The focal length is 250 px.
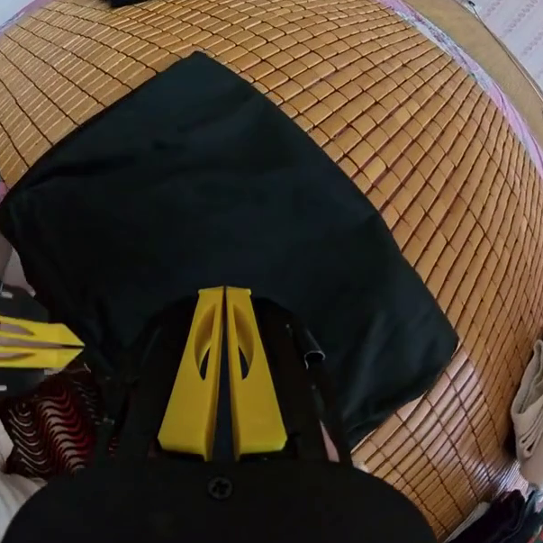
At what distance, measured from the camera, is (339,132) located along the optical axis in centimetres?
32.9

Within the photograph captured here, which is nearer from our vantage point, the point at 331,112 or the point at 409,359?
the point at 409,359

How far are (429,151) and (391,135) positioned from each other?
79mm

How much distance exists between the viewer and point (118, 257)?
0.774 ft

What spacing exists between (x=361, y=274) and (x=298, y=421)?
8.93 inches

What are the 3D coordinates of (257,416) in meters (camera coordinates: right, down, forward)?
(-0.003, 0.039, 0.062)

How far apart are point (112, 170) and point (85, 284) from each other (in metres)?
0.136

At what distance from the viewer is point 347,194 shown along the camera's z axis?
0.918ft

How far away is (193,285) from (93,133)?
236 mm

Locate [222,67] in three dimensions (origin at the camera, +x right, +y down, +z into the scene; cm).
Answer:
(-5.2, -28.3, 28.1)

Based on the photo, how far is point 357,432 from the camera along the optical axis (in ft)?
0.844

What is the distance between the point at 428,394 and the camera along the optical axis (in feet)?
0.984

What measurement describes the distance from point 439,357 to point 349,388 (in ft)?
0.417

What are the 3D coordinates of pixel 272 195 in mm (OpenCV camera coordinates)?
(3, -80, 266)

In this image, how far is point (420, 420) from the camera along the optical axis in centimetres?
29.3

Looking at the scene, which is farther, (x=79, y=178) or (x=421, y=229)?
(x=421, y=229)

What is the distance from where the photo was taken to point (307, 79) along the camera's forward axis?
1.093 ft

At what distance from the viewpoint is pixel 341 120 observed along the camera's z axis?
0.332m

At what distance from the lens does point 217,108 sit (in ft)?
0.879

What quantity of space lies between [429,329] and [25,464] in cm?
61.1
